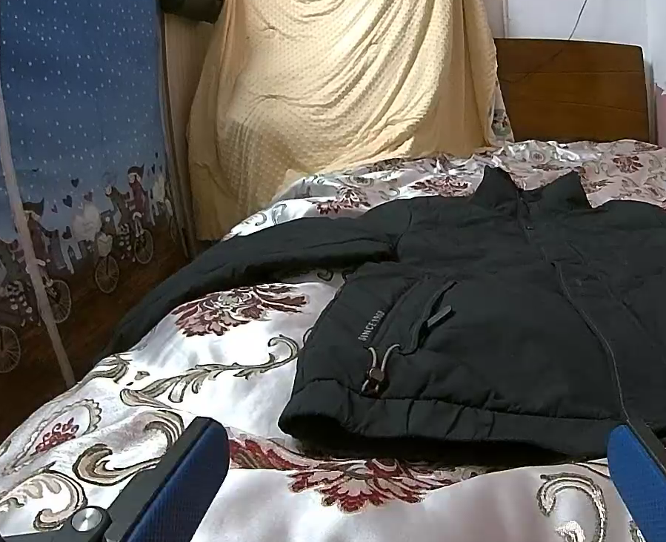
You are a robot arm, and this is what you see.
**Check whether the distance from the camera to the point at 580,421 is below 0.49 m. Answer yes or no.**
yes

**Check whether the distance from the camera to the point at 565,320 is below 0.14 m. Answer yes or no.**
no

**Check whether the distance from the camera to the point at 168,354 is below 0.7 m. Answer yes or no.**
yes

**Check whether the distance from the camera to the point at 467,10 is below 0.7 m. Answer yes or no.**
no

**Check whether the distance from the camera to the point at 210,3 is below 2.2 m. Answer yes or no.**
yes

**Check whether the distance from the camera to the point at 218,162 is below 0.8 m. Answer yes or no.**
no

